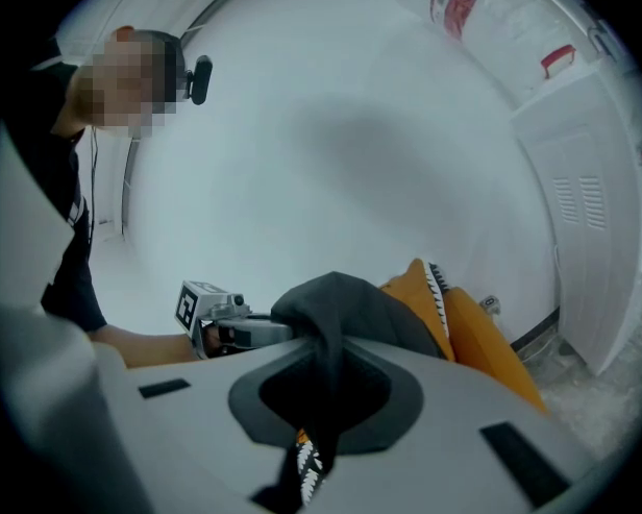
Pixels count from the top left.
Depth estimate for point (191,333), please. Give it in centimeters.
16.6 centimeters
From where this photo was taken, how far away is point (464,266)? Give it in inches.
13.8 inches
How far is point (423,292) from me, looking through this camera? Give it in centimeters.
24.2 centimeters
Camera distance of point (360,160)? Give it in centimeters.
37.1 centimeters
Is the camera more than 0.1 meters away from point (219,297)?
Yep
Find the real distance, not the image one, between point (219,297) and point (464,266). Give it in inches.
22.7 inches
